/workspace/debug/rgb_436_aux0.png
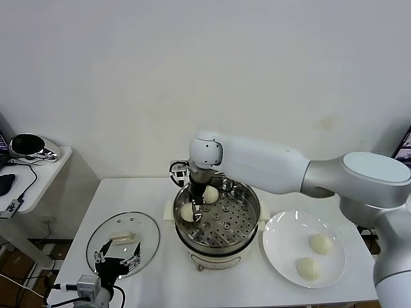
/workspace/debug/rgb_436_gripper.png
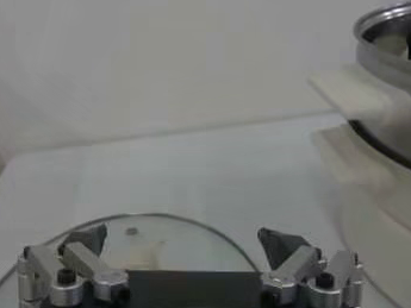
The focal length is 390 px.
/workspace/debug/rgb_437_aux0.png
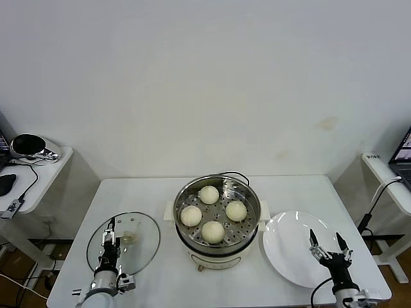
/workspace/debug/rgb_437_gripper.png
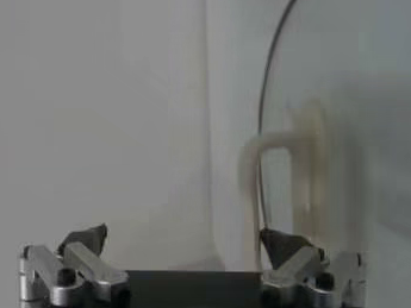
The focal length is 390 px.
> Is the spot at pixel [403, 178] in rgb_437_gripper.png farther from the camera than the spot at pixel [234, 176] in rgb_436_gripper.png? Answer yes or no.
No
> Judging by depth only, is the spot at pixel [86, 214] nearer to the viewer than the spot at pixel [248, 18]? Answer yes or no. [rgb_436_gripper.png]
Yes
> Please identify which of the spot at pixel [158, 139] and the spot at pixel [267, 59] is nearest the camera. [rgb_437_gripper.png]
spot at pixel [267, 59]
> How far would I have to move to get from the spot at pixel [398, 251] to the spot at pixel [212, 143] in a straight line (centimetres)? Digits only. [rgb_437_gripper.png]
37
